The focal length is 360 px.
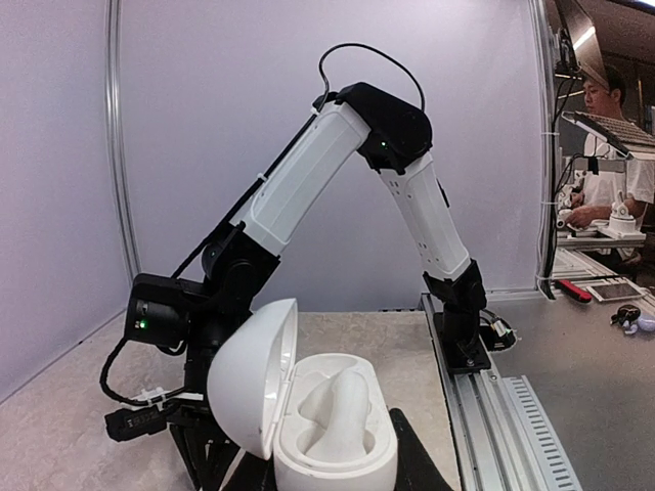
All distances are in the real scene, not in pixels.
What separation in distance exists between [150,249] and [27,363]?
0.442m

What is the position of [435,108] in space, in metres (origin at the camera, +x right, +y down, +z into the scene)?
(0.223, -0.287, 0.698)

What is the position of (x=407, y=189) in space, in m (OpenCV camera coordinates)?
(0.101, -0.072, 0.452)

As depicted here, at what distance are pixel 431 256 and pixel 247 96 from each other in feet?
1.735

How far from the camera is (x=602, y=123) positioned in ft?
1.765

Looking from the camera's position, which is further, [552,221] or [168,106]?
[168,106]

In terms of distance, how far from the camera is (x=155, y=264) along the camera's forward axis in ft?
2.876

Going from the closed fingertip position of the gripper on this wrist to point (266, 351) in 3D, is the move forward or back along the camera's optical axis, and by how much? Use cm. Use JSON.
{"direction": "back", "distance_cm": 1.7}

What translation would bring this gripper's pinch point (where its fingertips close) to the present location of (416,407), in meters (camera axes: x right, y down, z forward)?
(0.115, 0.163, 0.344)

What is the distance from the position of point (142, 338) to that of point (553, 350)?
599mm

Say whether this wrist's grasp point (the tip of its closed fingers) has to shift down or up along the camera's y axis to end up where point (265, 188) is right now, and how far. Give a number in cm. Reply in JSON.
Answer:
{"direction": "up", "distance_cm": 11.0}

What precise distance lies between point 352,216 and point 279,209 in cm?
42.5

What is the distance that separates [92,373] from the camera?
52.1cm

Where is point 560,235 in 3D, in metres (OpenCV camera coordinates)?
(0.828, -0.037, 1.112)

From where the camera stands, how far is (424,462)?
0.205 ft

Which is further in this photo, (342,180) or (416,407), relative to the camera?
(342,180)

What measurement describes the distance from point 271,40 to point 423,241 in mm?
551

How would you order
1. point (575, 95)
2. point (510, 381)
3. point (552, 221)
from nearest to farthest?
point (510, 381) → point (575, 95) → point (552, 221)

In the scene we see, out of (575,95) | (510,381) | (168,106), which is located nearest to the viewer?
(510,381)

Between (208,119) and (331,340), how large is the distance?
1.813ft

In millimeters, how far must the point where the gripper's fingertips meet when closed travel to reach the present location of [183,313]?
287

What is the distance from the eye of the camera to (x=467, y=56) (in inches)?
25.86

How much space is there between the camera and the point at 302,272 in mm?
826

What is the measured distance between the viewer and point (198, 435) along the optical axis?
0.084 meters

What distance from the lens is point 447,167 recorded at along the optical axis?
28.55 inches

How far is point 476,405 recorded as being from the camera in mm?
418

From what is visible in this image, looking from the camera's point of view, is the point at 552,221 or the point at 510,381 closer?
the point at 510,381
